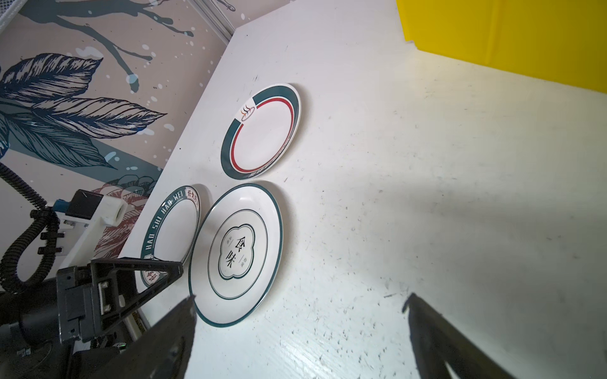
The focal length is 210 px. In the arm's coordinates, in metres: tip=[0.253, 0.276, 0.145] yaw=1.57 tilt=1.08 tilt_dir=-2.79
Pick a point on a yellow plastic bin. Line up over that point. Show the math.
Yellow plastic bin: pixel (540, 38)
Where the gripper would land: (381, 310)
Gap right in the picture ≈ 0.166 m
Gap up in the picture ≈ 0.170 m
Picture right, in the arm's axes = (cos(yaw), sin(yaw)) = (cos(1.57), sin(1.57)) = (0.001, 1.000)
Picture up, in the arm's axes = (-sin(yaw), cos(yaw)) = (-1.000, 0.001)
Move = gap right · picture right + gap up · picture up = 0.166 · (0.001, 1.000) + 0.170 · (-1.000, 0.001) = (-0.170, 0.166) m
Target = tip + move = (0.253, 0.276) + (-0.170, 0.166) = (0.083, 0.442) m
Length of the move = √((-0.170)² + 0.166²) = 0.238 m
Lined up already (within 0.02 m)? 0.238 ≥ 0.02, so no
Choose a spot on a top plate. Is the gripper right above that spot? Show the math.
Top plate: pixel (262, 129)
Where the gripper would land: (381, 310)
Gap right in the picture ≈ -0.156 m
Gap up in the picture ≈ 0.269 m
Picture right, in the arm's axes = (cos(yaw), sin(yaw)) = (cos(1.57), sin(1.57)) = (0.001, 1.000)
Picture up, in the arm's axes = (-sin(yaw), cos(yaw)) = (-1.000, 0.001)
Move = gap right · picture right + gap up · picture up = -0.156 · (0.001, 1.000) + 0.269 · (-1.000, 0.001) = (-0.269, -0.156) m
Target = tip + move = (0.253, 0.276) + (-0.269, -0.156) = (-0.016, 0.120) m
Length of the move = √((-0.269)² + (-0.156)²) = 0.311 m
Lined up (within 0.02 m)? 0.311 ≥ 0.02, so no
